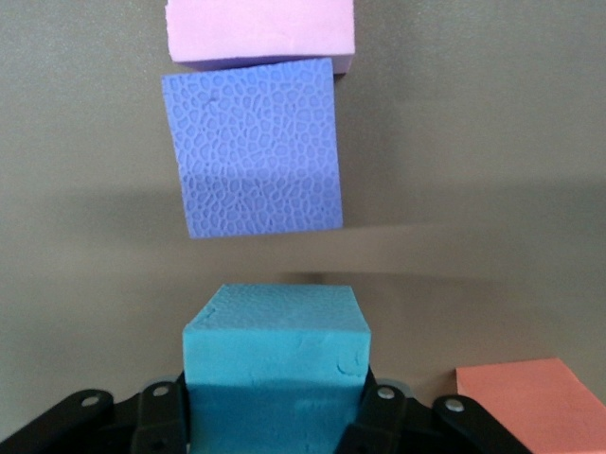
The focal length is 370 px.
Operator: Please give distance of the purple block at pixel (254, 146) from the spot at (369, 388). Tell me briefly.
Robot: About 9.0 cm.
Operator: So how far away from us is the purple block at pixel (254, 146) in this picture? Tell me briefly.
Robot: 12.7 cm.
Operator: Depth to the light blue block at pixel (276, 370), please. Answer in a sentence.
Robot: The camera is 11.5 cm from the light blue block at pixel (276, 370).
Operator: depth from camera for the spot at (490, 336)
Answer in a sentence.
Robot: It's roughly 21.3 cm from the lens.
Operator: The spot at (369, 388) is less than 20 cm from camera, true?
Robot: Yep.
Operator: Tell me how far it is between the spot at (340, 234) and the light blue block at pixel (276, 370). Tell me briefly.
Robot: 9.7 cm or so.
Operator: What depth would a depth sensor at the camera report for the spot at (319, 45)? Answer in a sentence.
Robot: That's 11.8 cm.
